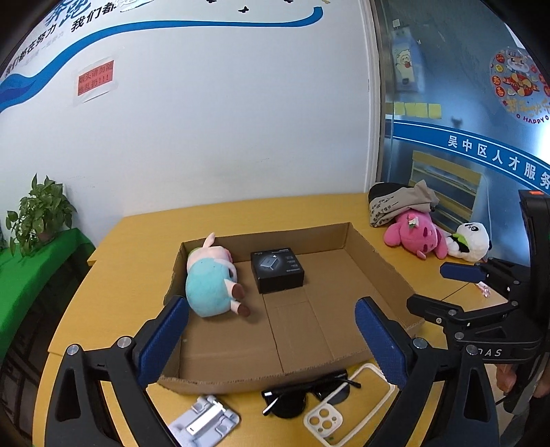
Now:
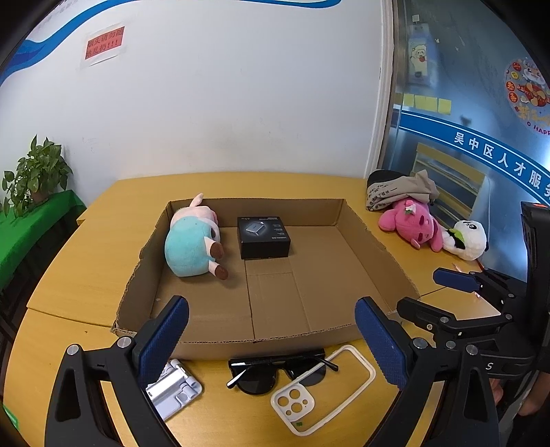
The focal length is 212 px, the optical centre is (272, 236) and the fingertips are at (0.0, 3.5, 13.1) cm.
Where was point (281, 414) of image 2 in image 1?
[314, 431]
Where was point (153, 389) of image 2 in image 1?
[194, 424]
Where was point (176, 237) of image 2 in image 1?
[197, 281]
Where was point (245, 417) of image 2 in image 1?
[281, 438]
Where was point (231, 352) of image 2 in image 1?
[263, 384]
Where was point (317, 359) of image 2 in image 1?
[341, 379]
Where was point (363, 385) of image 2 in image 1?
[384, 397]
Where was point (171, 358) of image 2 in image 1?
[206, 394]
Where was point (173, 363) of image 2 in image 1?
[210, 399]
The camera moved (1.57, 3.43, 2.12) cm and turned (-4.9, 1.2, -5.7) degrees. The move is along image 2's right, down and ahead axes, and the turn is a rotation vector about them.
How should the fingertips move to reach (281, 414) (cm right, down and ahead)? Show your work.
In image 1: (314, 431)
Lens distortion: too large to triangulate
Estimated depth ≈ 19.5 cm
Right of the camera ≈ 1.2 cm
Down from the camera ≈ 22.2 cm
From the fingertips = (right, down, depth) - fingertips = (1.2, 22.2, 19.5) - (0.0, 3.5, 13.1) = (1.2, 18.7, 6.4) cm
Between the fingers? no
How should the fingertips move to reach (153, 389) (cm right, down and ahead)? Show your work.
In image 1: (194, 424)
Lens distortion: too large to triangulate
Estimated depth ≈ 18.3 cm
Right of the camera ≈ -14.9 cm
Down from the camera ≈ 19.2 cm
From the fingertips = (right, down, depth) - fingertips = (-14.9, 19.2, 18.3) - (0.0, 3.5, 13.1) = (-14.9, 15.7, 5.2) cm
Between the fingers? no
